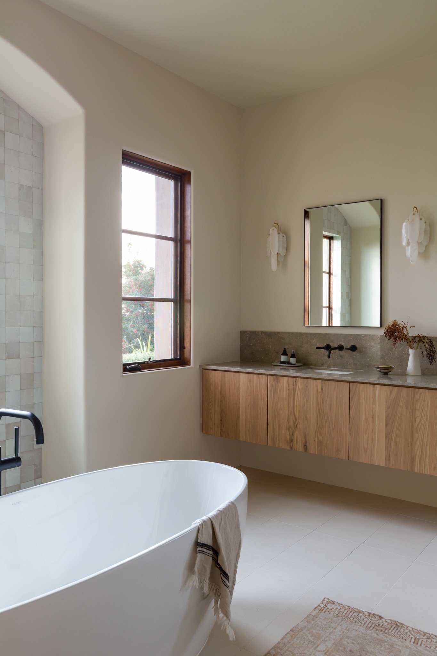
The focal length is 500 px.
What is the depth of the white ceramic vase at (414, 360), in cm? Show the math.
Edge pixels: (413, 348), (413, 375)
True size ~ 17.9 cm
Size in pixels = 375 - 348 = 27 px
Depth = focal length * true size / size in pixels = 500 * 17.9 / 27 = 331.5 cm
